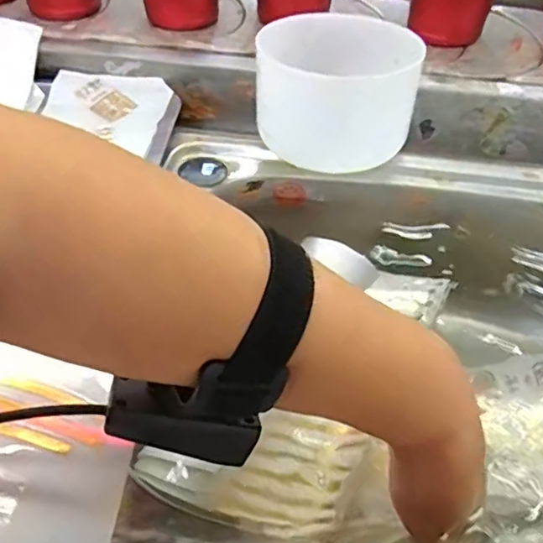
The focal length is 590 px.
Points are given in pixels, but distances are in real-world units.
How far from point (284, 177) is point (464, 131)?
0.580 feet

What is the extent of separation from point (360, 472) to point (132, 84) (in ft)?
1.26

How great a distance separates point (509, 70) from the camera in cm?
55.8

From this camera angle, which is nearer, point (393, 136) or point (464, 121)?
point (393, 136)

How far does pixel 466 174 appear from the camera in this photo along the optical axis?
469 millimetres

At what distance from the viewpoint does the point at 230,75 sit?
0.52 m

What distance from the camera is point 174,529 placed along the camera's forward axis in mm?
262

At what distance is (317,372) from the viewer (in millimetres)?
232

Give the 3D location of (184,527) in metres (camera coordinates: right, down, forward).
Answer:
(-0.039, 0.115, 0.263)

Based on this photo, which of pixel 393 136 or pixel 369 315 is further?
pixel 393 136

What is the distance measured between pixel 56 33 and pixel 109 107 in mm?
119

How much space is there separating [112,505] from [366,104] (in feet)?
0.94

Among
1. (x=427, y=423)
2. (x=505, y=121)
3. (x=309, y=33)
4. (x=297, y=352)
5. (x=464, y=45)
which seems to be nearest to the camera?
(x=297, y=352)

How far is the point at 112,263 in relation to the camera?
0.617 feet

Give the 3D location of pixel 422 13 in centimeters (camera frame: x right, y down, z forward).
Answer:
(14.9, -25.5, 58.1)

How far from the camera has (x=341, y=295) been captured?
0.777 feet

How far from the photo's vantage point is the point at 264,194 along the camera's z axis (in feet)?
1.56

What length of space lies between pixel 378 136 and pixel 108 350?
0.937 feet

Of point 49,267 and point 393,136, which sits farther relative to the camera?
point 393,136

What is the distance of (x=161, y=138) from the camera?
1.548 ft

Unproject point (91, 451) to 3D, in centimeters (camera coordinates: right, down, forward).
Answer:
(-8.5, 8.5, 27.7)

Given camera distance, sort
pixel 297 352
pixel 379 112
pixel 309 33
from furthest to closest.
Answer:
pixel 309 33, pixel 379 112, pixel 297 352

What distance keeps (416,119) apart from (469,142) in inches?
2.08
